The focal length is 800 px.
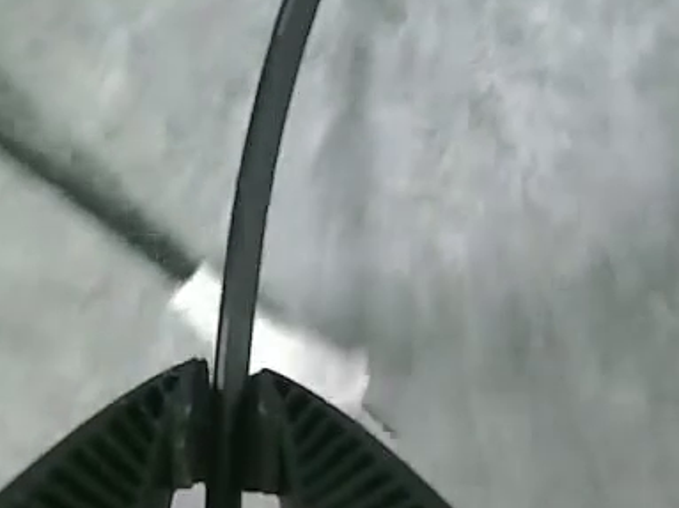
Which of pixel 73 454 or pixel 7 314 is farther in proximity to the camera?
pixel 7 314

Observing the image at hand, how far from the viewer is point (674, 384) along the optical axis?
18.4 cm

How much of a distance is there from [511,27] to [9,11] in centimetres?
8.6

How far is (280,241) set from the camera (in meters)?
0.154

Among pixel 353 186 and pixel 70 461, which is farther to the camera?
pixel 353 186

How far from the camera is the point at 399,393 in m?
0.171

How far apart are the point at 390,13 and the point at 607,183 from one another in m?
0.056

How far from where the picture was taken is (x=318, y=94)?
0.465ft

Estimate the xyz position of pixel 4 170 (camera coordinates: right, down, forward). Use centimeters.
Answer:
(-6.1, -1.5, 14.2)

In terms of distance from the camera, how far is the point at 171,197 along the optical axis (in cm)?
14.6

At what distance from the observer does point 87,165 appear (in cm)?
14.2

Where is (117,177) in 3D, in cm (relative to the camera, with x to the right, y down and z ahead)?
(-4.0, -1.4, 14.3)

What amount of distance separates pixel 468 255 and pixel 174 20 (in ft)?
0.234

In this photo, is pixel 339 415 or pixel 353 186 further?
pixel 353 186

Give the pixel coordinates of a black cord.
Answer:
[266, 138]

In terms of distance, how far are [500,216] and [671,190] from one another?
1.36 inches

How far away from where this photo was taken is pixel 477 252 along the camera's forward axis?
0.524ft

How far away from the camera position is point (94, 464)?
103 millimetres
